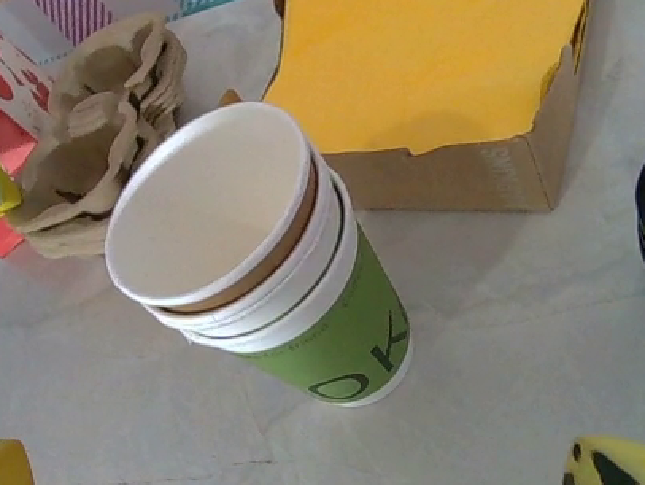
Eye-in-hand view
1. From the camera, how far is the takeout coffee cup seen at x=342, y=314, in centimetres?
24.2 centimetres
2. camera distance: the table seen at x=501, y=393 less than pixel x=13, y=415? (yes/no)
Yes
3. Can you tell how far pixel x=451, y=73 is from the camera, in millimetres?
356 millimetres
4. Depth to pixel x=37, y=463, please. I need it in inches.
15.5 inches
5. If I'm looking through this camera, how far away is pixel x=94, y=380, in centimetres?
41.0 centimetres
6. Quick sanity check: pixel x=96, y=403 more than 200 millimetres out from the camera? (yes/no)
Yes
